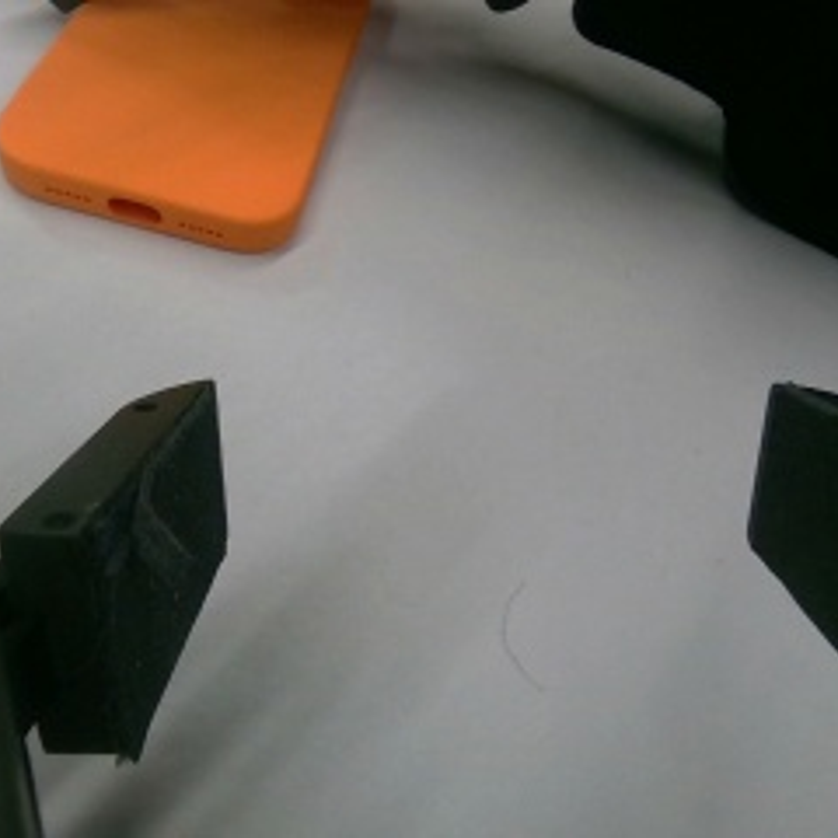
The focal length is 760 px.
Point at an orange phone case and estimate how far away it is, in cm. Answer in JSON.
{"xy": [162, 127], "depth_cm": 18.9}
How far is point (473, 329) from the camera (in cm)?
19.2
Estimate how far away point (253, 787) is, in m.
0.126
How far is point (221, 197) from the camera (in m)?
0.181
